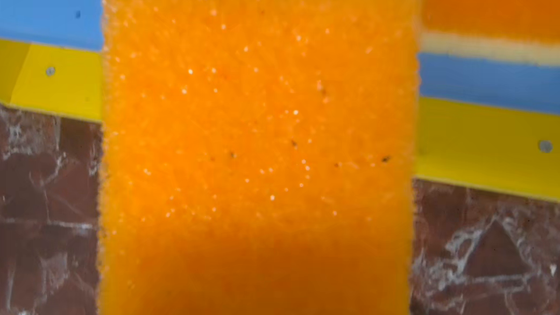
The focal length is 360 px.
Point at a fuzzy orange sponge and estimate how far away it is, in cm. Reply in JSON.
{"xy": [262, 93], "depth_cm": 7.5}
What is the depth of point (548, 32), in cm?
14.7
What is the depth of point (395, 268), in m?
0.074
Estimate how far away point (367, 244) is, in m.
0.074
